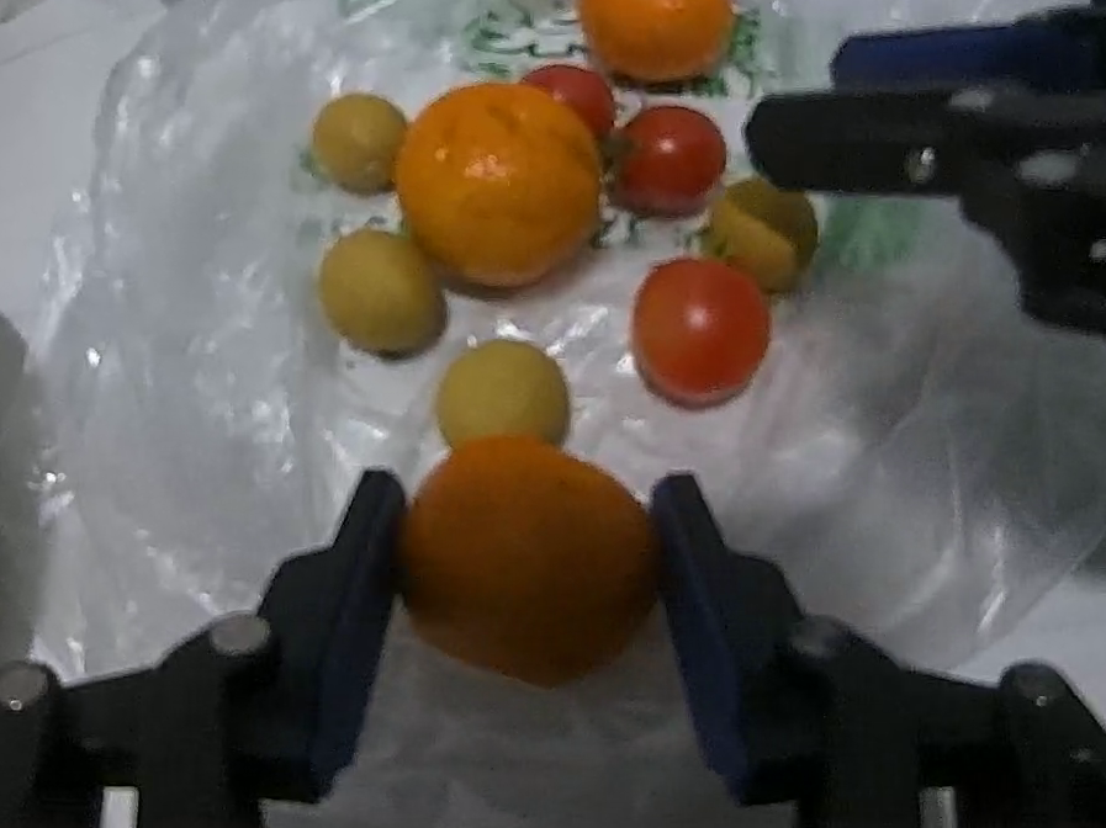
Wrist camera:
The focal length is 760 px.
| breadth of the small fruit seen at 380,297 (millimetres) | 24 |
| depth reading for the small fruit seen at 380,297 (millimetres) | 148 |
